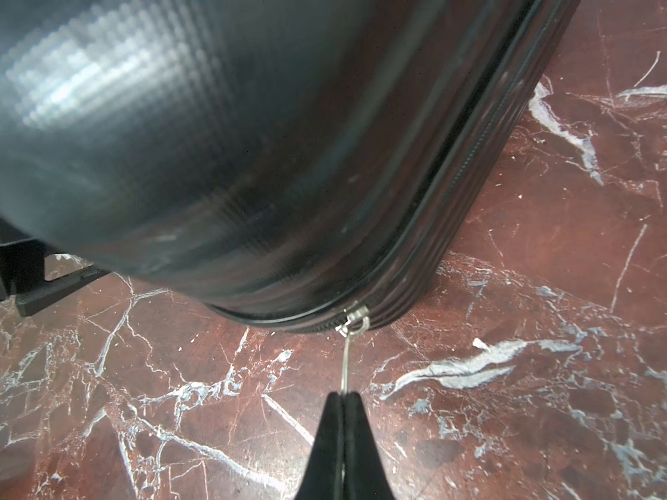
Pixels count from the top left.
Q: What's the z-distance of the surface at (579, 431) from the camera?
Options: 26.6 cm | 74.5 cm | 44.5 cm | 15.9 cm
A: 15.9 cm
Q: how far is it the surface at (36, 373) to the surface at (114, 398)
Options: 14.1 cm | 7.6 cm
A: 14.1 cm
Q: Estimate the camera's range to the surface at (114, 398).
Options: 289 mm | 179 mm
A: 289 mm
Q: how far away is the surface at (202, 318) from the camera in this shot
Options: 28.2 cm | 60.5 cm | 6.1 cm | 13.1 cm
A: 28.2 cm
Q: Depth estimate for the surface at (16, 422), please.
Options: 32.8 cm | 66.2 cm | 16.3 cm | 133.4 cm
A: 32.8 cm
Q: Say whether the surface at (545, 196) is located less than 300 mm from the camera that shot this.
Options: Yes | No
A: Yes
